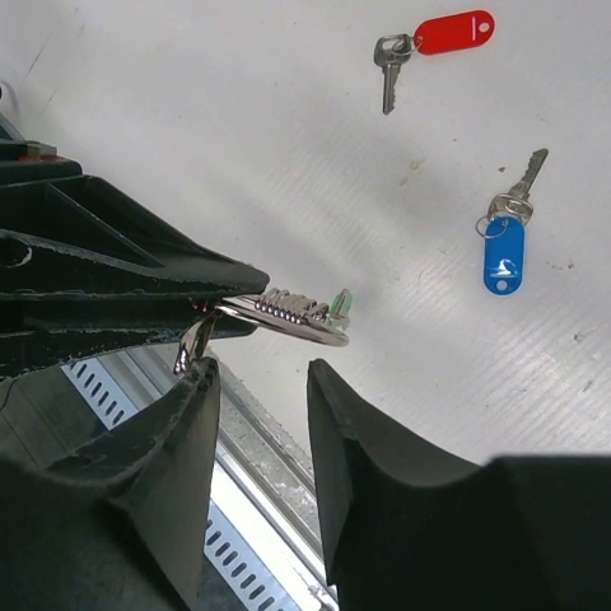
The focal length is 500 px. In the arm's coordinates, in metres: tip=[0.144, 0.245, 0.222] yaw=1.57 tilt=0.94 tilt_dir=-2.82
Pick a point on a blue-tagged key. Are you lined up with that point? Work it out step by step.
Blue-tagged key: pixel (511, 210)
Spot straight below the gripper: (384, 333)
Error right in the picture ≈ 0.078 m
Error up in the picture ≈ 0.078 m
Picture right, in the arm's axes = (cos(yaw), sin(yaw)) = (cos(1.57), sin(1.57)) = (0.001, 1.000)
Picture up, in the arm's axes = (-sin(yaw), cos(yaw)) = (-1.000, 0.001)
Move = error right × picture right + error up × picture up = 0.078 × (0.001, 1.000) + 0.078 × (-1.000, 0.001) = (-0.078, 0.078) m
Goal = tip + move = (0.144, 0.245) + (-0.078, 0.078) = (0.066, 0.323) m
Length of the move = √((-0.078)² + 0.078²) = 0.110 m
Lined up (within 0.02 m)? 0.110 ≥ 0.02, so no
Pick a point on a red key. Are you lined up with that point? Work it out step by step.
Red key: pixel (465, 31)
Spot straight below the gripper: (384, 333)
Error right in the picture ≈ 0.051 m
Error up in the picture ≈ 0.195 m
Picture right, in the arm's axes = (cos(yaw), sin(yaw)) = (cos(1.57), sin(1.57)) = (0.001, 1.000)
Picture up, in the arm's axes = (-sin(yaw), cos(yaw)) = (-1.000, 0.001)
Move = error right × picture right + error up × picture up = 0.051 × (0.001, 1.000) + 0.195 × (-1.000, 0.001) = (-0.195, 0.051) m
Goal = tip + move = (0.144, 0.245) + (-0.195, 0.051) = (-0.051, 0.296) m
Length of the move = √((-0.195)² + 0.051²) = 0.202 m
Lined up (within 0.02 m)? 0.202 ≥ 0.02, so no
